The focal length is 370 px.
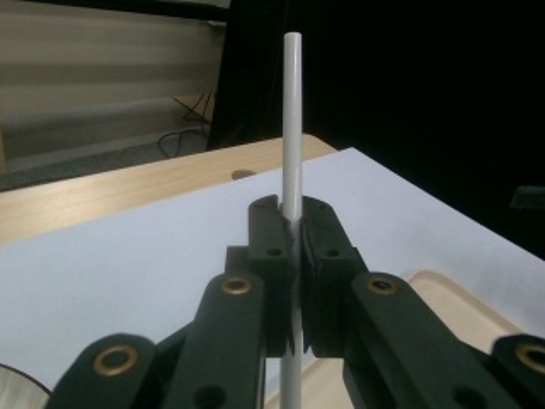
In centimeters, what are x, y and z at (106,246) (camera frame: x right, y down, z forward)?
(-15.5, 3.9, 33.7)

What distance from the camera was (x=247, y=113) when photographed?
1.562m

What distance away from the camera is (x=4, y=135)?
5.050 feet

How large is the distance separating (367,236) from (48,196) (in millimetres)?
381

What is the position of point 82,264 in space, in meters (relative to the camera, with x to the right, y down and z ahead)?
(-0.166, 0.053, 0.313)

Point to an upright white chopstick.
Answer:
(292,128)

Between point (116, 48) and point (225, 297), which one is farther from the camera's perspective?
point (116, 48)

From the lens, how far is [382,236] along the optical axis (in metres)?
0.487

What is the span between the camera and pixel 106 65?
57.46 inches

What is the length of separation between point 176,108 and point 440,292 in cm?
212.6

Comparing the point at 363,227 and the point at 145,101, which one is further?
the point at 145,101

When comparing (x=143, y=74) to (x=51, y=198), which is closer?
(x=51, y=198)

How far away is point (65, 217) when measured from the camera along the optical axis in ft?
1.249

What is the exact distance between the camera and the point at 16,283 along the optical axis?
0.279 m

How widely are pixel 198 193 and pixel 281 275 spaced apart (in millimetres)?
381

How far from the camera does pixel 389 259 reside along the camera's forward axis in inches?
17.72

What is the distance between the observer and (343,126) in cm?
134.4

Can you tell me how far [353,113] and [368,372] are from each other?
4.298 ft
